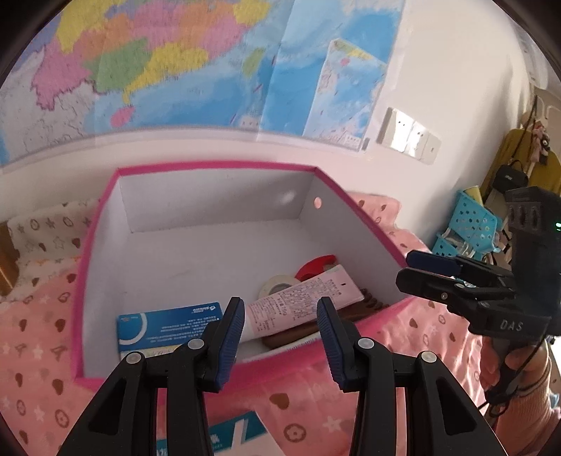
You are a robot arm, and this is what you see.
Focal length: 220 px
nearer of point [124, 266] and point [295, 239]: point [124, 266]
nearer of point [197, 140] and point [247, 67]: point [247, 67]
nearer of point [172, 238] and point [384, 156]: point [172, 238]
Euclidean point [384, 156]–point [172, 238]: 42.0 centimetres
estimated depth of point [291, 123]: 29.7 centimetres
